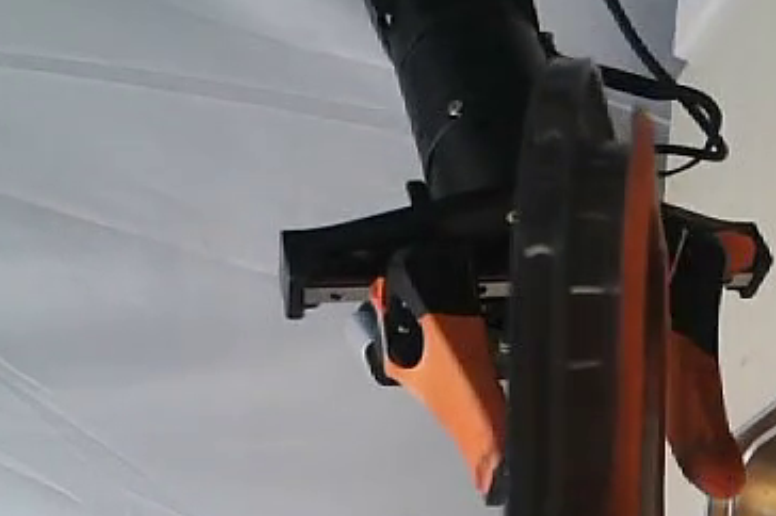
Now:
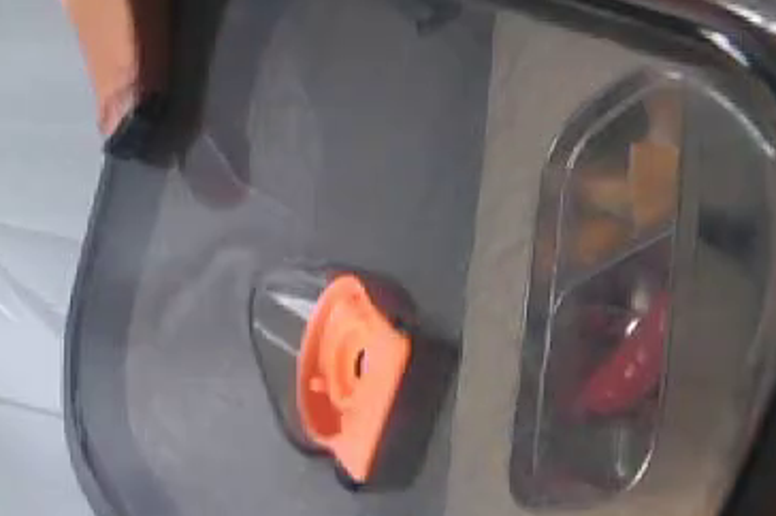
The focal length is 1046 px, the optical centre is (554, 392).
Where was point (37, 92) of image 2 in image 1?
[254, 416]
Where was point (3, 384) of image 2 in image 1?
out of view
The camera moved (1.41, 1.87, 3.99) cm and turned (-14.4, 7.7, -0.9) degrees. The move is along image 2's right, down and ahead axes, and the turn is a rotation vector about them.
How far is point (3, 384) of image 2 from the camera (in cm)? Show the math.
Same point in image 1: out of view, so can't triangulate
Depth ≈ 73.1 cm
